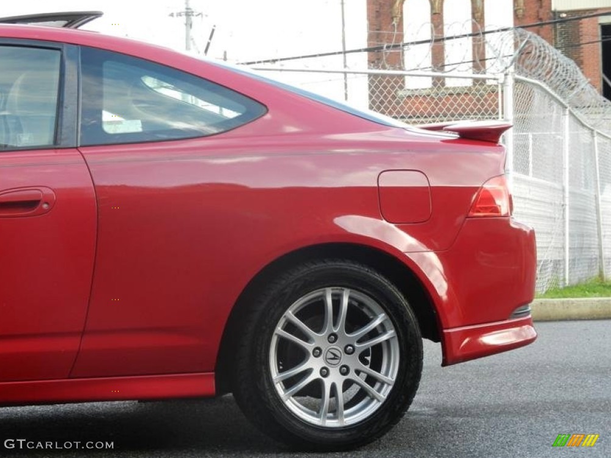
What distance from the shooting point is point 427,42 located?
12.0 metres

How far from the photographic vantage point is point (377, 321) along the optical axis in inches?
146

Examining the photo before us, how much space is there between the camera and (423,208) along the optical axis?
12.4ft

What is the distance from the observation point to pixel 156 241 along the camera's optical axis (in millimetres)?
3520

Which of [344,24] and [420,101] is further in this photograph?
[344,24]

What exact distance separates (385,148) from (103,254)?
1140 mm

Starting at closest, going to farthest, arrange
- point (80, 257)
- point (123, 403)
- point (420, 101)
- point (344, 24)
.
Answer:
point (80, 257) → point (123, 403) → point (420, 101) → point (344, 24)

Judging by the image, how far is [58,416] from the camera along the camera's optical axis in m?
4.54

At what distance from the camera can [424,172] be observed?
3.80 metres

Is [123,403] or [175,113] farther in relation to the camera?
[123,403]

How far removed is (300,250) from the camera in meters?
3.69

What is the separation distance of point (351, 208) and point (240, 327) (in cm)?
60

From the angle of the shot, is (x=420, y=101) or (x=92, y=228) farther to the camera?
(x=420, y=101)

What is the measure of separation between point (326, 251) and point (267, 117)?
565mm

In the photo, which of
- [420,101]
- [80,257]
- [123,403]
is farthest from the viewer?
[420,101]

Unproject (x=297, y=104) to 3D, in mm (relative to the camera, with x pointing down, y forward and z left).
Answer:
(-483, 3820, 31)

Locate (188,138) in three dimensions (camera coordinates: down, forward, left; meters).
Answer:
(-0.34, 3.67, 0.44)

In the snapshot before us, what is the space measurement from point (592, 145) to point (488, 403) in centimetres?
828

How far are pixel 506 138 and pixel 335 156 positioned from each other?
17.4ft

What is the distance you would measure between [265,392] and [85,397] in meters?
0.64

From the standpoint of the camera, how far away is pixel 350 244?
12.2 feet

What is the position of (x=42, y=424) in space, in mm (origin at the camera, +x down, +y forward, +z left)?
(863, 4326, 1160)

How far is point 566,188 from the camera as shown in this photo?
1023 cm
